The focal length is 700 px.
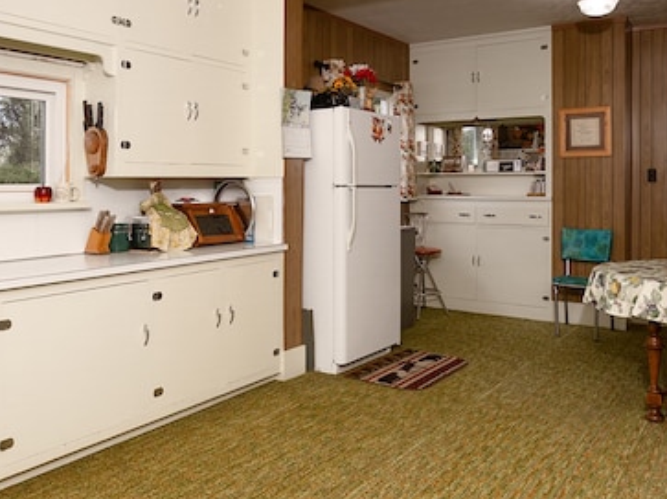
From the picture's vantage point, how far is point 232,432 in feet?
11.7

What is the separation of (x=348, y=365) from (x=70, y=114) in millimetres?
2402

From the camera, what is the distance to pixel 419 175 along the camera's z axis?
7513 millimetres

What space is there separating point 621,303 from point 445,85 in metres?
4.20

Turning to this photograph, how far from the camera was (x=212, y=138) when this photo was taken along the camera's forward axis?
421 cm

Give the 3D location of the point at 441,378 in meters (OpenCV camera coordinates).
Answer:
(0.71, 0.86, 4.60)

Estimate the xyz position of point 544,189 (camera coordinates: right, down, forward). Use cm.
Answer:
(203, -57, 684)

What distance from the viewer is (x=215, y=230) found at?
4.31m

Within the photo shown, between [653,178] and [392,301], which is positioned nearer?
[392,301]

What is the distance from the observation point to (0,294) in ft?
9.05

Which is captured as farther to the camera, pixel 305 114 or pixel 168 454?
pixel 305 114

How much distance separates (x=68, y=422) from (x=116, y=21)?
79.2 inches

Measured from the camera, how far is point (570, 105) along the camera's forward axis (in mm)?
6580

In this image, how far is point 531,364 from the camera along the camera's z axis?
5.02m

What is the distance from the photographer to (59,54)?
11.8 ft

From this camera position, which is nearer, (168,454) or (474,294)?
(168,454)

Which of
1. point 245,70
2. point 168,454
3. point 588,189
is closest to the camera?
point 168,454

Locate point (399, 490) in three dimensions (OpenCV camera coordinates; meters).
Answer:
(0.28, 1.01, 2.88)

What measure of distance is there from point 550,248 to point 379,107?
2156 mm

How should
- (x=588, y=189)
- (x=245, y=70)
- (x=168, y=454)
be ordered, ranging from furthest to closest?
1. (x=588, y=189)
2. (x=245, y=70)
3. (x=168, y=454)

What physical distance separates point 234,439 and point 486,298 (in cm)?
414

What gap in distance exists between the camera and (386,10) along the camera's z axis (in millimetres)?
6058

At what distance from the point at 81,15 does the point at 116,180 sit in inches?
37.0
